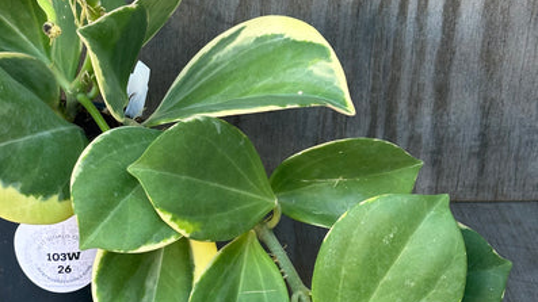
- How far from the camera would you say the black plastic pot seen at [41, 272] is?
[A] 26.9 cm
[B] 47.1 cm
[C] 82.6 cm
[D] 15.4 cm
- C
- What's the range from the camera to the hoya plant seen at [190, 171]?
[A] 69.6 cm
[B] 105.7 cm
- A
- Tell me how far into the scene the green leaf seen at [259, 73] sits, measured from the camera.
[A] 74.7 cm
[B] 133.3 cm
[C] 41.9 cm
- A
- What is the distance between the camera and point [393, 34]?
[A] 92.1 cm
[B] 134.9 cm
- A
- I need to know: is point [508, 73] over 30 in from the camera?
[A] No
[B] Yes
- B
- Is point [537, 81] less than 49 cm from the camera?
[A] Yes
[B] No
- B
